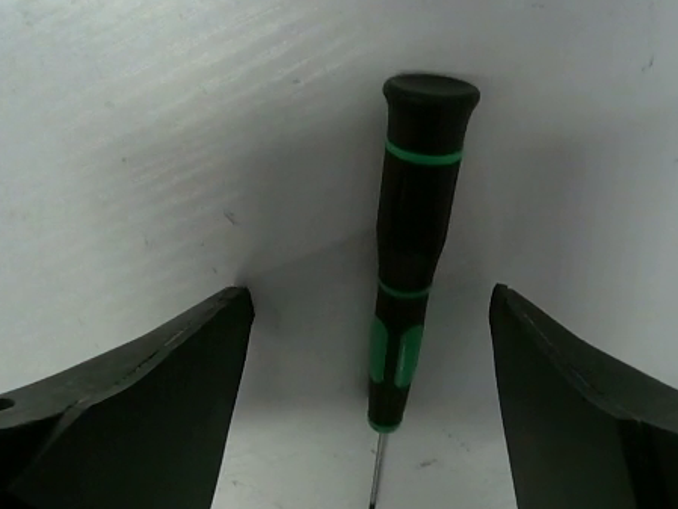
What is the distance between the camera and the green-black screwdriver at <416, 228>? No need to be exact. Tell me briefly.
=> The green-black screwdriver at <416, 228> sits 13 centimetres from the camera.
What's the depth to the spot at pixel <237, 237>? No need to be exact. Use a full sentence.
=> From where the picture was taken, the spot at pixel <237, 237> is about 15 centimetres away.
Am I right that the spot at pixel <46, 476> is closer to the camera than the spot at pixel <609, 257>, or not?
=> yes
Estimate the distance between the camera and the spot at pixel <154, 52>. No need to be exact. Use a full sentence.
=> The estimated depth of the spot at pixel <154, 52> from the camera is 12 centimetres.
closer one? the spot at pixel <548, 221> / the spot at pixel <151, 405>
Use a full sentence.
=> The spot at pixel <548, 221> and the spot at pixel <151, 405> differ in depth, and the closer of them is the spot at pixel <151, 405>.
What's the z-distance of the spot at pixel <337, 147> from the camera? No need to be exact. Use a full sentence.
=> The distance between the camera and the spot at pixel <337, 147> comes out to 13 centimetres.
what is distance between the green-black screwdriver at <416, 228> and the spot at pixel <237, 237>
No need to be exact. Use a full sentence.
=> The real-world distance between the green-black screwdriver at <416, 228> and the spot at pixel <237, 237> is approximately 4 centimetres.
